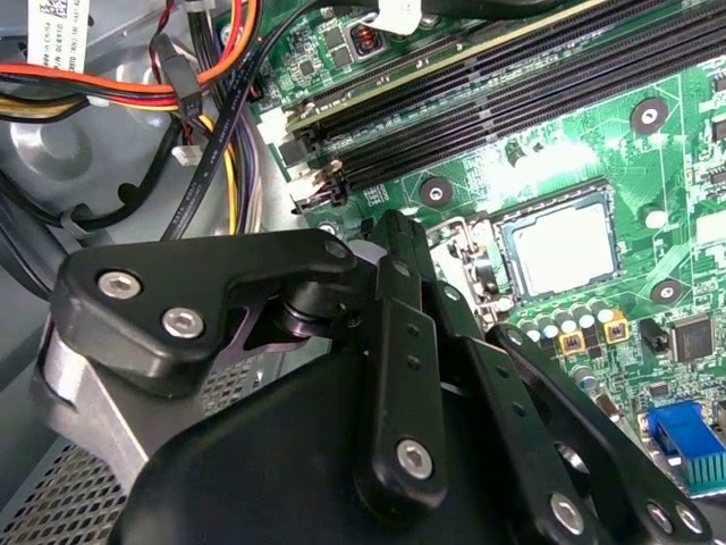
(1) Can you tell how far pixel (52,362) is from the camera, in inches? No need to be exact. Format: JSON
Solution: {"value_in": 3}
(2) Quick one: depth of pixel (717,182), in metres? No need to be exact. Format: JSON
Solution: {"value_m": 0.16}
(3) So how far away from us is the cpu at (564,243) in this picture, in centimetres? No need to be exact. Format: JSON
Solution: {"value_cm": 17}
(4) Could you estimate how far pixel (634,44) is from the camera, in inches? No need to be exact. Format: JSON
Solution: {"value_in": 5}
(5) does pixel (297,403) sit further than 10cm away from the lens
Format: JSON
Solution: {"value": false}
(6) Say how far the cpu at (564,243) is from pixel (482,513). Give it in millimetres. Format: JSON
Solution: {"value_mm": 126}
